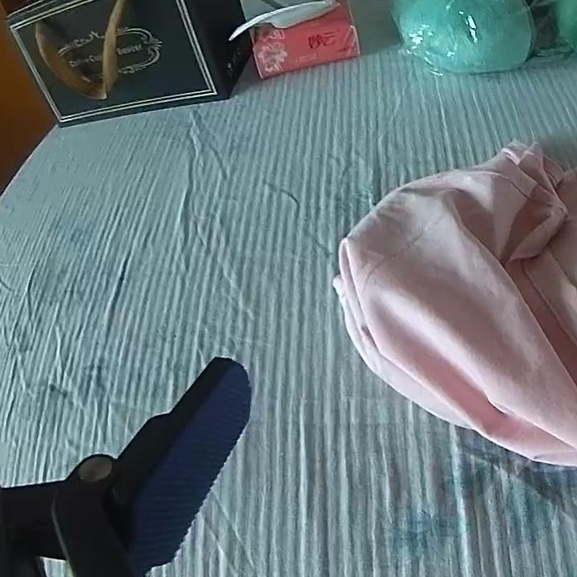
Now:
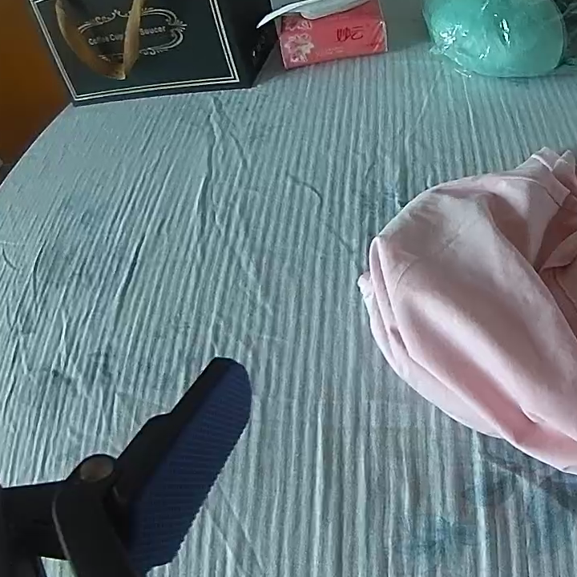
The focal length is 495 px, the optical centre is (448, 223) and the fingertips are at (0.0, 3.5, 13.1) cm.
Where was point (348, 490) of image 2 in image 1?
[331, 487]
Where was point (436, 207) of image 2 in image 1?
[402, 206]
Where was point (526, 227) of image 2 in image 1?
[492, 220]
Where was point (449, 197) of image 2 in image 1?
[415, 195]
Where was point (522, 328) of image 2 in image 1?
[486, 321]
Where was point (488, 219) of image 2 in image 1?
[453, 215]
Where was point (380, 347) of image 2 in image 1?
[355, 345]
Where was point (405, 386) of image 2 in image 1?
[382, 383]
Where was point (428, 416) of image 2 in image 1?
[406, 411]
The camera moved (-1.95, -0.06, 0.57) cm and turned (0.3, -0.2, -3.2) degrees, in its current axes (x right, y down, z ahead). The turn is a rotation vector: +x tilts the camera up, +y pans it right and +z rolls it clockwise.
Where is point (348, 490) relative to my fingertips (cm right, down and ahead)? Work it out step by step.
Same point in image 1: (331, 487)
Lens distortion: too large to triangulate
Estimated depth: about 25.1 cm
Right of the camera: about -5.7 cm
Down from the camera: about 15.4 cm
Offset = (right, down, depth) - fingertips = (-5.7, 15.4, 25.1) - (0.0, 3.5, 13.1) = (-5.7, 11.9, 12.0) cm
Between the fingers? no
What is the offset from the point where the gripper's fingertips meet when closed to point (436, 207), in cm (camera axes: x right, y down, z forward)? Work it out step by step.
Same point in image 1: (402, 206)
Lens distortion: small
With the camera's turn undone = (402, 206) rotated by (-0.3, 0.2, 3.2) degrees = (405, 206)
Disparity in x = 405 - 436 = -31 px
Pixels from centre = 405 - 448 = -43 px
Depth = (focal length * move right - pixels from centre * move ahead) / disparity = (495 * (-1.95) - (-43) * 0.57) / (-31) = (-965.25 - (-24.51)) / (-31) = -940.74 / (-31) = 30.3 cm
Right of the camera = (x - centre x) * depth / focal length = (436 - 448) * 30.3 / 495 = -0.7 cm
Down from the camera = (y - centre y) * depth / focal length = (207 - 223) * 30.3 / 495 = -1.0 cm
Offset = (right, down, depth) - fingertips = (-0.7, -1.0, 30.3) - (0.0, 3.5, 13.1) = (-0.7, -4.5, 17.2) cm
Between the fingers? no
